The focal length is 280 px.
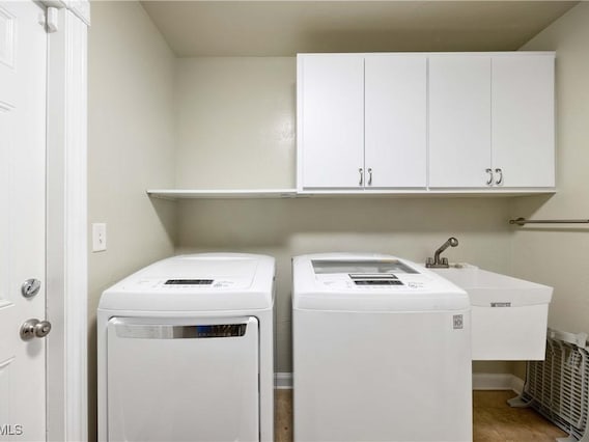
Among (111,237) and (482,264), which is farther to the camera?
(482,264)

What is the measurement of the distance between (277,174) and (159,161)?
0.79 m

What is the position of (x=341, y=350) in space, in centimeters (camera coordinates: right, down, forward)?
(18, 51, 113)

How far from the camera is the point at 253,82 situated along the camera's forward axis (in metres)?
2.03

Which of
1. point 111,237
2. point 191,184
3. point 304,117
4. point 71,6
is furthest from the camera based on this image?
point 191,184

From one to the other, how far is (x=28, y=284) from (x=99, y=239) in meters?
0.28

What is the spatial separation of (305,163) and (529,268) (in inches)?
64.7

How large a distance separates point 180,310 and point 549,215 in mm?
2132

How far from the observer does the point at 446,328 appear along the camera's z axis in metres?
1.14

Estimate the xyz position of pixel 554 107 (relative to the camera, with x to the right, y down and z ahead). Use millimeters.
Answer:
(1477, -649, 1690)

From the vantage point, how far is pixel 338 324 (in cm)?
113

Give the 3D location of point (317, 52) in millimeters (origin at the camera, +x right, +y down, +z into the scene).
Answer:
(154, -1157, 1954)

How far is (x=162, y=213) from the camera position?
1775mm

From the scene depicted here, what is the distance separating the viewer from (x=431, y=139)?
1665 mm

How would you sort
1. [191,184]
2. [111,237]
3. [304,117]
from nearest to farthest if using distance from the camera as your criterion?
[111,237], [304,117], [191,184]

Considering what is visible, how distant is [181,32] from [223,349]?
1.84 m

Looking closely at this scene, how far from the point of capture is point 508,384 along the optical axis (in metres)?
2.08

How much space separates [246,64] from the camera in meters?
2.03

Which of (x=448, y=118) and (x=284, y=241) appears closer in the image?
(x=448, y=118)

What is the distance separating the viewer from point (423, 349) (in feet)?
3.73

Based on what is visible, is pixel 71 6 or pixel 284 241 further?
pixel 284 241

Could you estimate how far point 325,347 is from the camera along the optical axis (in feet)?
3.70

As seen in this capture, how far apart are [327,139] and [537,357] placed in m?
1.49
